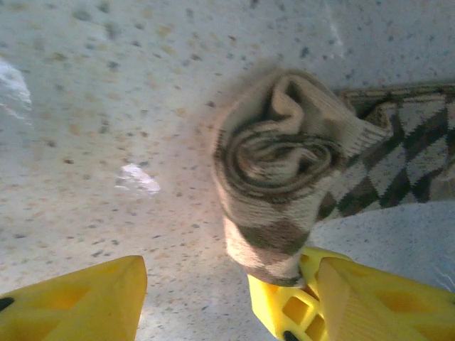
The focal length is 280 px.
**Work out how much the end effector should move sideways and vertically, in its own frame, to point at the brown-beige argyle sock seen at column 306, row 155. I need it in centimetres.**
Right by 2.6cm; up by 3.3cm.

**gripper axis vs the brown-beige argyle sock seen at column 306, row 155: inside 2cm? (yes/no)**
No.

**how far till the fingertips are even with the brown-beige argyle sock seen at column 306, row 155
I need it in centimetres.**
Approx. 2.3cm.

